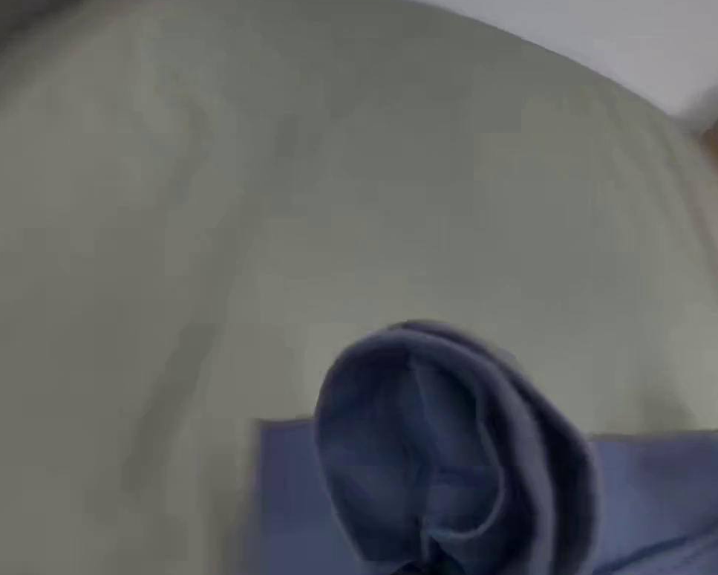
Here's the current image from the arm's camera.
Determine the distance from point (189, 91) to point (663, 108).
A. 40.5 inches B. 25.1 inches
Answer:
A.
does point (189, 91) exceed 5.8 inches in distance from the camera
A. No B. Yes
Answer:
B.
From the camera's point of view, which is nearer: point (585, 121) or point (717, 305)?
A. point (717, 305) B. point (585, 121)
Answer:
A.
